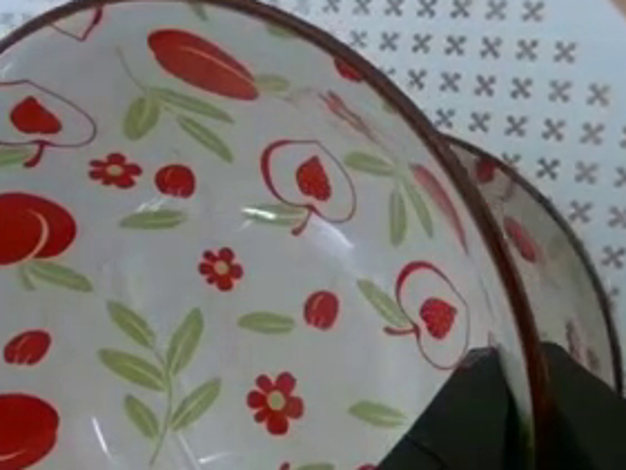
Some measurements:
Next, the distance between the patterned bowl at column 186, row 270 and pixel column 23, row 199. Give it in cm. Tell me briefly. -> The distance is about 3.5 cm.
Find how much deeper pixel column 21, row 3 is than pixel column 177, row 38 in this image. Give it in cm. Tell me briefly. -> Depth difference is 18.2 cm.
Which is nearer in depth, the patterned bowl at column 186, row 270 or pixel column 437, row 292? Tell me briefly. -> Pixel column 437, row 292 is nearer the lens.
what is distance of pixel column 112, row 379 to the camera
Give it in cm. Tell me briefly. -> Somewhere near 16.0 cm.
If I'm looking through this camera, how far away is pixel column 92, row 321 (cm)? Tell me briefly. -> Around 16.1 cm.
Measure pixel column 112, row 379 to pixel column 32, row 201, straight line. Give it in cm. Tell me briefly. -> My estimate is 4.0 cm.
